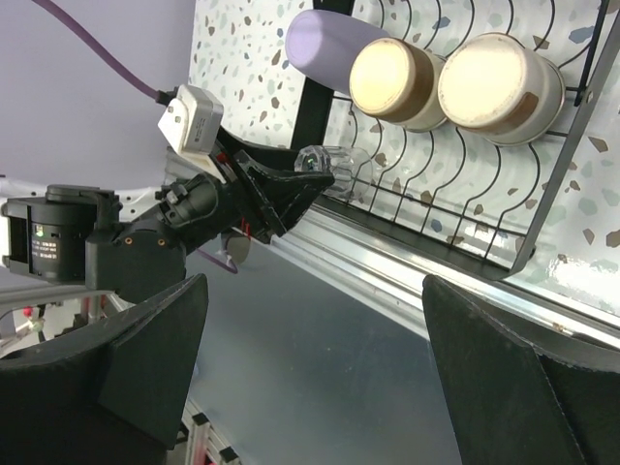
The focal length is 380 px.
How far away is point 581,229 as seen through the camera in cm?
32.7

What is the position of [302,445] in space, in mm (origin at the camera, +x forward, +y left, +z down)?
(591, 23, 323)

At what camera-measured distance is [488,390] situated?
0.302 ft

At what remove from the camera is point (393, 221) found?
454 mm

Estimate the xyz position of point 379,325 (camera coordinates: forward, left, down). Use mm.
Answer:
(477, -77, 108)

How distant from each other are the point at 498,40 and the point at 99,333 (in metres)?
0.294

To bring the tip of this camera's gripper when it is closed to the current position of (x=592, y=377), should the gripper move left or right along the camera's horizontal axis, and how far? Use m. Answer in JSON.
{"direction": "right", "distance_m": 0.043}

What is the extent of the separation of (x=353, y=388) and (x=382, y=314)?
12.0 centimetres

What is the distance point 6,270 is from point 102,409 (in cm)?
81.3

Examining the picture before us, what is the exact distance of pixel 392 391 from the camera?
0.468m

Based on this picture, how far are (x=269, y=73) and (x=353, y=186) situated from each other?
0.855 ft

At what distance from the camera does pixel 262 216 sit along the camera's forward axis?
361 mm

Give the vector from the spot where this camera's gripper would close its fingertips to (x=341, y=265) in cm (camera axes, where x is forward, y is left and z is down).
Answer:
(36.5, -3.3, 1.9)

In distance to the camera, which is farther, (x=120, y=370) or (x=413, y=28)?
(x=413, y=28)

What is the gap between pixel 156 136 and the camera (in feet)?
2.649

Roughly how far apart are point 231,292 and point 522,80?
57.8 cm

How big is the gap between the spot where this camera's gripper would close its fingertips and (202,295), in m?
0.042

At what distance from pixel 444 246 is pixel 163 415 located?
35.0cm

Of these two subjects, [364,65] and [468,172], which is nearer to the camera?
[364,65]

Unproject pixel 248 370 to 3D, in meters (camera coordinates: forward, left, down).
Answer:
(0.680, 0.124, 0.236)

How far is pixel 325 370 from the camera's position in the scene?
1.787ft

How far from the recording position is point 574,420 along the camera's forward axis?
6.2 cm

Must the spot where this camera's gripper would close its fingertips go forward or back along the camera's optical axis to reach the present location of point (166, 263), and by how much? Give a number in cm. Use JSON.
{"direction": "forward", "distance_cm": 13.8}

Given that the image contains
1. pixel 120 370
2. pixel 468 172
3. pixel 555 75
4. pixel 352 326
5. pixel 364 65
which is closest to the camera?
pixel 120 370

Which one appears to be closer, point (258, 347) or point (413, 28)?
point (413, 28)

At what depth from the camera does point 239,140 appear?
37.5cm

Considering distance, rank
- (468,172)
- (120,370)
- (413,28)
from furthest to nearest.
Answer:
1. (413,28)
2. (468,172)
3. (120,370)
